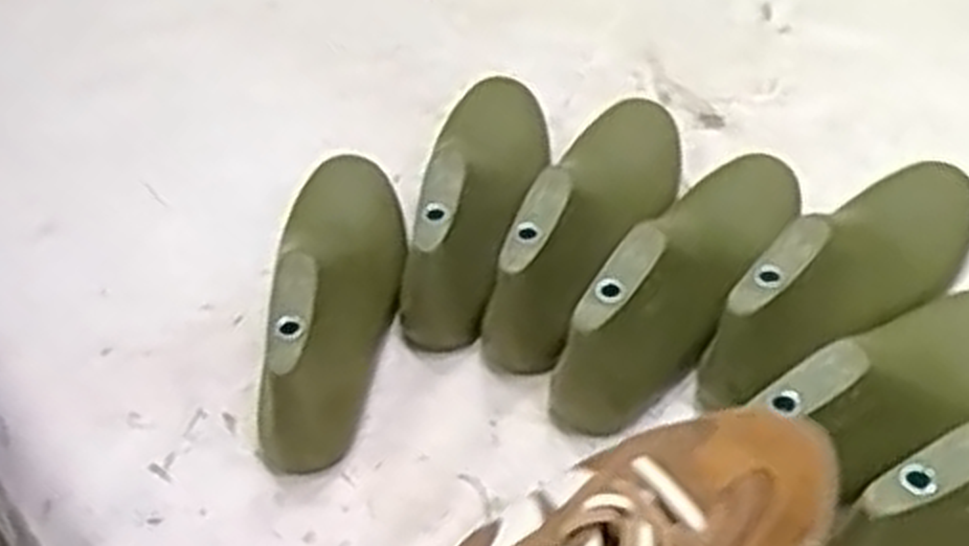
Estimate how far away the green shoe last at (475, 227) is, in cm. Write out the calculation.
Opposite edges: (521, 83), (412, 345)
Actual size ≈ 18.8 cm
Apparent size = √((521 − 412)² + (345 − 83)²) = 284 px
Focal length ≈ 1140 px
Depth = focal length × actual size / apparent size = 1140 × 18.8 / 284 = 75.5 cm
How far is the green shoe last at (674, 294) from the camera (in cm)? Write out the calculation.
Opposite edges: (758, 152), (567, 431)
Actual size ≈ 20.3 cm
Apparent size = √((758 − 567)² + (431 − 152)²) = 338 px
Depth = focal length × actual size / apparent size = 1140 × 20.3 / 338 = 68.5 cm
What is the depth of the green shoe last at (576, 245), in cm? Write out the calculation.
Opposite edges: (663, 108), (483, 355)
Actual size ≈ 19.6 cm
Apparent size = √((663 − 483)² + (355 − 108)²) = 306 px
Depth = focal length × actual size / apparent size = 1140 × 19.6 / 306 = 73.0 cm
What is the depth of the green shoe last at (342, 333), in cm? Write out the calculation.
Opposite edges: (358, 154), (305, 474)
Actual size ≈ 19.8 cm
Apparent size = √((358 − 305)² + (474 − 154)²) = 324 px
Depth = focal length × actual size / apparent size = 1140 × 19.8 / 324 = 69.7 cm
